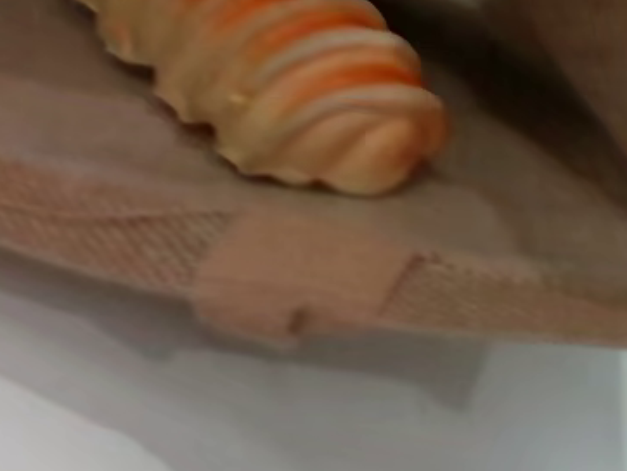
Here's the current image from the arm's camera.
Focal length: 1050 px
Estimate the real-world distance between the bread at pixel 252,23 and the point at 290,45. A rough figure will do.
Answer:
approximately 1 cm
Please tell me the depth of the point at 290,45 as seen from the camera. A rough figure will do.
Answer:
approximately 24 cm
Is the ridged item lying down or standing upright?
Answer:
lying down
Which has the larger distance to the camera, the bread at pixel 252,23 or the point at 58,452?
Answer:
the bread at pixel 252,23
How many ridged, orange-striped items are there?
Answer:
one
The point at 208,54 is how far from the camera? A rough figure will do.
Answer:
approximately 24 cm
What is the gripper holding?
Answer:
nothing visible
